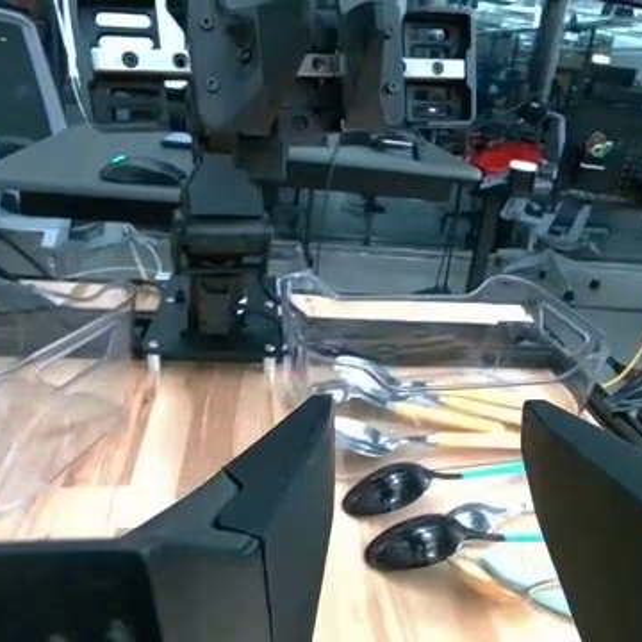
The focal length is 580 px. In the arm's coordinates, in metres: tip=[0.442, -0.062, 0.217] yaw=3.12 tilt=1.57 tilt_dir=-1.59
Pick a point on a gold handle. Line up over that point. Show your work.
Gold handle: at (455, 419)
Where the gripper would land: below the picture
Offset right in the picture ~ 0.075 m
Offset up in the picture ~ 0.346 m
Picture right, in the arm's axes = (cos(yaw), sin(yaw)) = (cos(3.12), sin(3.12)) = (-1.000, 0.022)
Picture up, in the arm's axes = (-sin(yaw), cos(yaw)) = (-0.022, -1.000)
Move = offset right * picture right + offset up * picture up = 0.075 * (-1.000, 0.022) + 0.346 * (-0.022, -1.000) = (-0.083, -0.344) m
Goal = tip + move = (0.442, -0.062) + (-0.083, -0.344) = (0.359, -0.406) m
Length of the move = sqrt((-0.083)**2 + (-0.344)**2) = 0.354 m
Lined up to begin with (within 0.02 m)? 0.354 >= 0.02, so no
